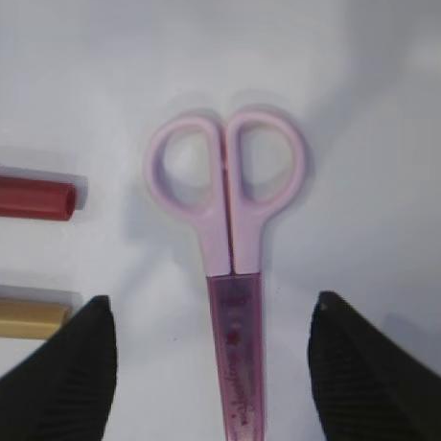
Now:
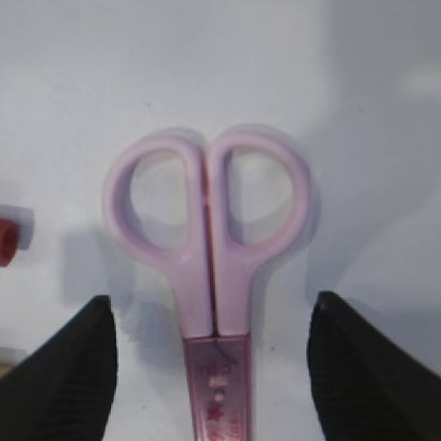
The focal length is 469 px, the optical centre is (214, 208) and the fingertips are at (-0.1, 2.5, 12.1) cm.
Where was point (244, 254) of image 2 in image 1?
[255, 208]
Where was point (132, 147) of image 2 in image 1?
[167, 124]
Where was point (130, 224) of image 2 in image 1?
[165, 187]
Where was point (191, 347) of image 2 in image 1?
[213, 284]
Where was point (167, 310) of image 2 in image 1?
[194, 255]
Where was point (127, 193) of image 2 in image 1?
[161, 161]
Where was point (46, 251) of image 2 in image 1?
[98, 209]
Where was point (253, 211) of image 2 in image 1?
[262, 174]
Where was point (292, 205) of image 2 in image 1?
[292, 169]
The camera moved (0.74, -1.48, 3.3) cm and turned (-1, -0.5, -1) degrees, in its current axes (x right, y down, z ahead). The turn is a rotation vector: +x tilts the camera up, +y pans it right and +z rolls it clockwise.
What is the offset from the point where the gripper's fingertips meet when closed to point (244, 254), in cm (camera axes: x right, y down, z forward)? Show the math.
Match in image 1: (255, 208)
Lens distortion: small
With the camera's turn undone = (255, 208) rotated by (1, 0.5, 1) degrees = (259, 201)
Parallax in y = 201 - 254 = -53 px
Pixels from centre = 201 - 208 = -7 px
Depth = (focal length · move down - pixels from centre · move ahead) / parallax = (469 · (-1.48) - (-7) · 3.3) / (-53) = (-694.12 - (-23.1)) / (-53) = -671.02 / (-53) = 12.7 cm
Right of the camera = (x - centre x) · depth / focal length = (244 - 214) · 12.7 / 469 = 0.8 cm
Down from the camera = (y - centre y) · depth / focal length = (254 - 208) · 12.7 / 469 = 1.2 cm
From the fingertips = (right, down, depth) - fingertips = (0.8, 1.2, 12.7) - (-0.1, 2.5, 12.1) = (0.9, -1.3, 0.6) cm
Would the fingertips close on that exact spot? maybe
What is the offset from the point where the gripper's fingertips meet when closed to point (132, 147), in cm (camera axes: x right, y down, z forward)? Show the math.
Match in image 1: (167, 124)
Lens distortion: small
With the camera's turn undone = (167, 124) rotated by (1, 0.5, 1) degrees = (173, 115)
Parallax in x = 173 - 132 = 41 px
Pixels from centre = 173 - 214 = -41 px
Depth = (focal length · move right - pixels from centre · move ahead) / parallax = (469 · 0.74 - (-41) · 3.3) / 41 = (347.06 - (-135.3)) / 41 = 482.36 / 41 = 11.8 cm
Right of the camera = (x - centre x) · depth / focal length = (132 - 214) · 11.8 / 469 = -2.1 cm
Down from the camera = (y - centre y) · depth / focal length = (147 - 208) · 11.8 / 469 = -1.5 cm
From the fingertips = (right, down, depth) - fingertips = (-2.1, -1.5, 11.8) - (-0.1, 2.5, 12.1) = (-2.0, -4.0, -0.3) cm
Would the fingertips close on that exact spot? no
